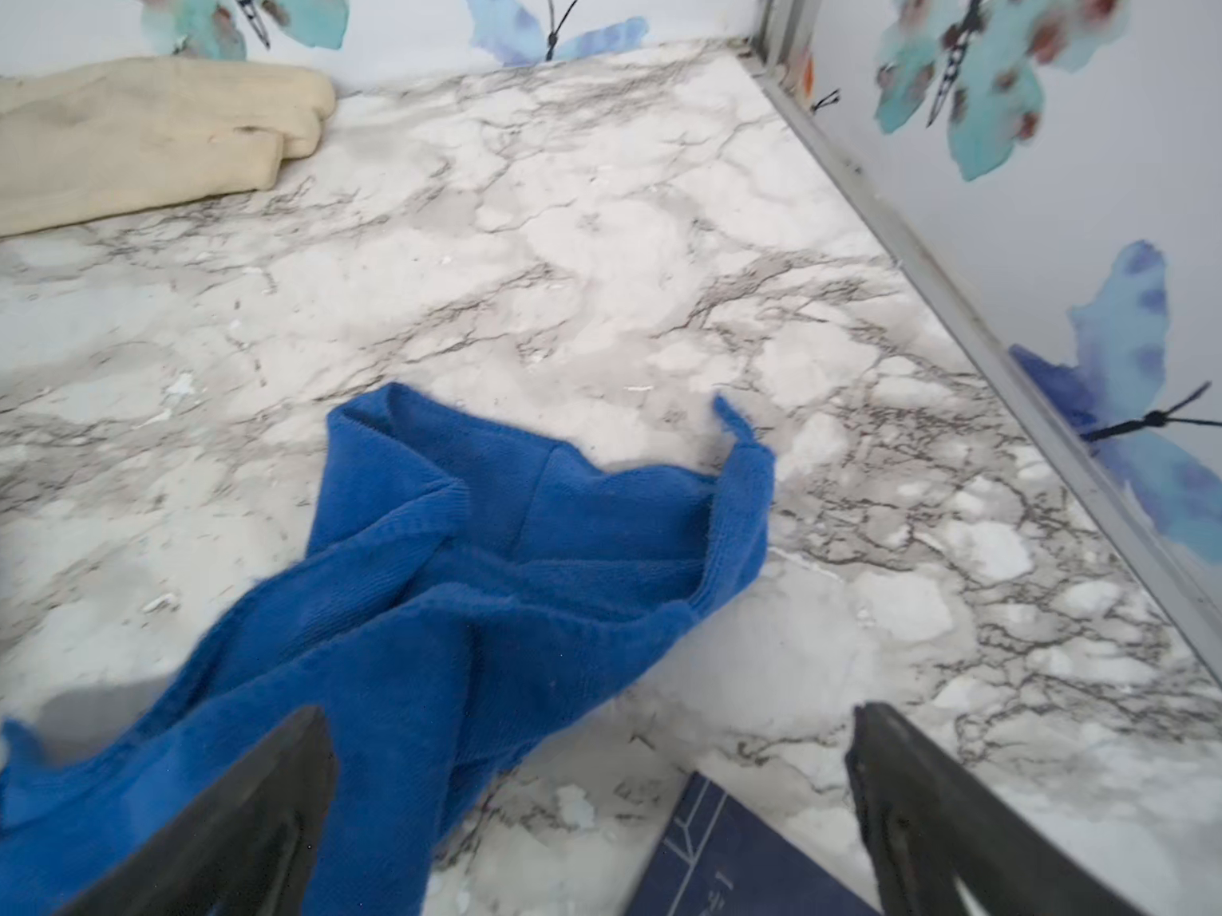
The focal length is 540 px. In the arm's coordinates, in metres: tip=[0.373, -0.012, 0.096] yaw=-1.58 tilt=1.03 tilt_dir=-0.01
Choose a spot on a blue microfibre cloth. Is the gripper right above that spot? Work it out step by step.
Blue microfibre cloth: at (502, 578)
Spot straight below the gripper: (579, 765)
Offset right in the image ≈ -0.024 m
Offset up in the image ≈ 0.046 m
Image right, in the arm's axes = (cos(yaw), sin(yaw)) = (cos(-1.58), sin(-1.58)) = (-0.009, -1.000)
Image up, in the arm's axes = (-sin(yaw), cos(yaw)) = (1.000, -0.009)
Move = offset right * image right + offset up * image up = -0.024 * (-0.009, -1.000) + 0.046 * (1.000, -0.009) = (0.046, 0.024) m
Goal = tip + move = (0.373, -0.012) + (0.046, 0.024) = (0.419, 0.012) m
Distance to move = sqrt(0.046^2 + 0.024^2) = 0.052 m
Lined up (within 0.02 m)? 0.052 >= 0.02, so no
